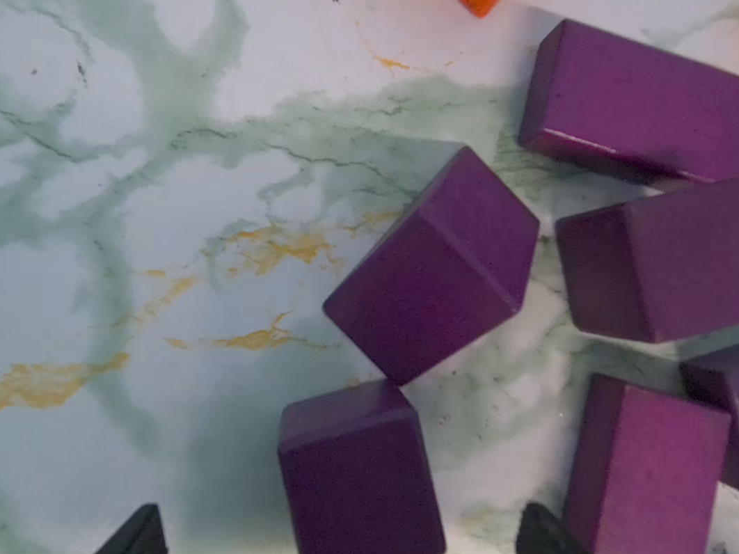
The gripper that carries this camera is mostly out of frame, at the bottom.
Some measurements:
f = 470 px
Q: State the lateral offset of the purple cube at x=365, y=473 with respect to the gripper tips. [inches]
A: right: 0.3 inches
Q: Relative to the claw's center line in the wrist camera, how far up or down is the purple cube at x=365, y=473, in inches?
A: up: 0.3 inches
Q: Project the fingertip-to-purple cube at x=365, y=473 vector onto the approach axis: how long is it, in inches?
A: 0.2 inches
